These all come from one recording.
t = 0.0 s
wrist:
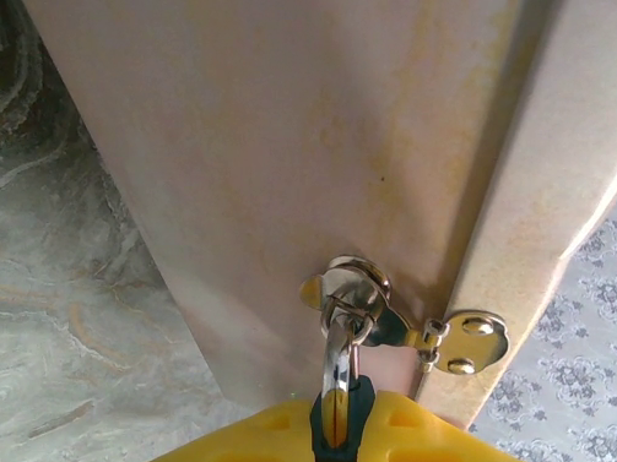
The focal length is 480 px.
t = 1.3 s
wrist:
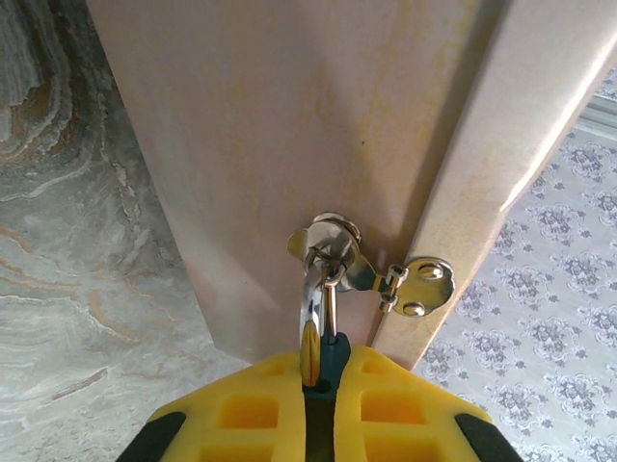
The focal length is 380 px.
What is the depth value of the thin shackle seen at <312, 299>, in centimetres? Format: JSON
{"value_cm": 8.1}
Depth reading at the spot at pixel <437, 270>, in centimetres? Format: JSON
{"value_cm": 7.5}
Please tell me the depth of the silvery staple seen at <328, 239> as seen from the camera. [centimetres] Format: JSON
{"value_cm": 8.0}
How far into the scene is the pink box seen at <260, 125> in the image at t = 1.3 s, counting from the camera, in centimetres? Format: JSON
{"value_cm": 7.2}
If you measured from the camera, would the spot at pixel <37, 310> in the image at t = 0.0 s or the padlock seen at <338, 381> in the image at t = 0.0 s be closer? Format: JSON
{"value": "padlock seen at <338, 381> in the image at t = 0.0 s"}
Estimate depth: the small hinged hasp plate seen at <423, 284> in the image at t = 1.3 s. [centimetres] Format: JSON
{"value_cm": 7.9}
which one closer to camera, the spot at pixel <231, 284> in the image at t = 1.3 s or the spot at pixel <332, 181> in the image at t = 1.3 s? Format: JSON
{"value": "spot at pixel <332, 181> in the image at t = 1.3 s"}
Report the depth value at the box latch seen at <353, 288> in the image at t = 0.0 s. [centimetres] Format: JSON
{"value_cm": 8.5}
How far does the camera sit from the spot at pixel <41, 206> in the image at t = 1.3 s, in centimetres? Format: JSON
{"value_cm": 11.4}
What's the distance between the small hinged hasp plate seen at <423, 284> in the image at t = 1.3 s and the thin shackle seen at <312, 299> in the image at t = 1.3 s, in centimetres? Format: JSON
{"value_cm": 2.4}
